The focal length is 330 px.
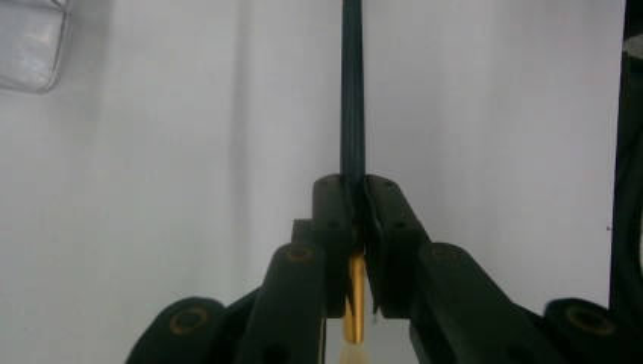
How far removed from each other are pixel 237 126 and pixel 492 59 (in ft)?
0.48

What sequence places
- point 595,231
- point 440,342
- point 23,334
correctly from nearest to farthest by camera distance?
point 440,342
point 23,334
point 595,231

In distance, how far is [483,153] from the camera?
18.0cm

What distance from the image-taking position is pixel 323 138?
0.566 feet

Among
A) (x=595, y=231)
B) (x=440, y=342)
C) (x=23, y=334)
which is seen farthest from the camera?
(x=595, y=231)

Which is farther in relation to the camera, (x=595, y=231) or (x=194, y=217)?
(x=595, y=231)

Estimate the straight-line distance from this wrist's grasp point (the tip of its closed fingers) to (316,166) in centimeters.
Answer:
6.1

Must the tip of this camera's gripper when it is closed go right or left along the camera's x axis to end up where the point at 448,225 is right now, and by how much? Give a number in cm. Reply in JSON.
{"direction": "right", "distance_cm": 5.8}

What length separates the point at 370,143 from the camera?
175 millimetres

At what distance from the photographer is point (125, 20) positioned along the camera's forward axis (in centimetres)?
16.6

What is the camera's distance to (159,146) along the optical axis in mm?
164

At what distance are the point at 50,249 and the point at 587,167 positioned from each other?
0.29 meters

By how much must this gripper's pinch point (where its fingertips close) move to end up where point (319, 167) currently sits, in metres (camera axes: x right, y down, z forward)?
(-0.011, -0.015, 0.058)

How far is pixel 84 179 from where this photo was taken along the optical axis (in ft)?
0.52

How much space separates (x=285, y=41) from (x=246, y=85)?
32mm

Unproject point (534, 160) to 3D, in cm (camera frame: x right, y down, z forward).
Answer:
(11.9, -1.3, 18.3)

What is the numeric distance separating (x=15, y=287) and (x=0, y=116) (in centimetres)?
8.2

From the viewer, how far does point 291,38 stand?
0.17 metres

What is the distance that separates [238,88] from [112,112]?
63 millimetres

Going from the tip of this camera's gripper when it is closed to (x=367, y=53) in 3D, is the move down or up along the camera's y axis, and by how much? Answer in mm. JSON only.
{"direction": "up", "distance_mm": 77}

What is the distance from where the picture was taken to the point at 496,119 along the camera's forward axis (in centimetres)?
18.3

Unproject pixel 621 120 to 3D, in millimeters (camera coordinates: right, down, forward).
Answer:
(182, -38, 199)

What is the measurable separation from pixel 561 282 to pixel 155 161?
0.741 ft

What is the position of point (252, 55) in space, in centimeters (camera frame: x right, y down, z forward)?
(-3.6, -6.6, 17.2)

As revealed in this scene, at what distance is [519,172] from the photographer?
18.2cm

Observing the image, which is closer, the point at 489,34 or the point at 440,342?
the point at 440,342
